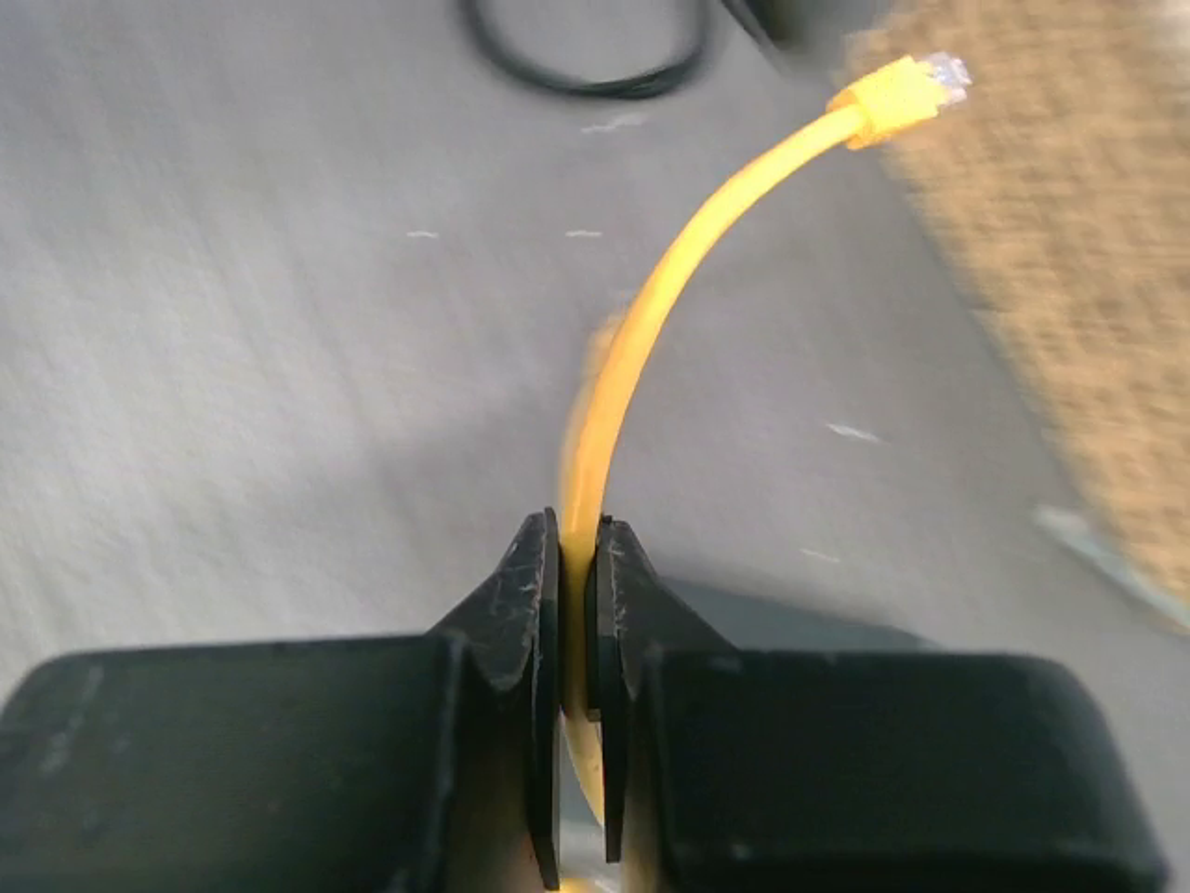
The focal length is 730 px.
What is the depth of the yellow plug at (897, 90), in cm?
13.5
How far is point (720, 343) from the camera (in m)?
0.342
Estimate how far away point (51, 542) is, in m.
0.267
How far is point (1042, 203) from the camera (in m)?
0.327
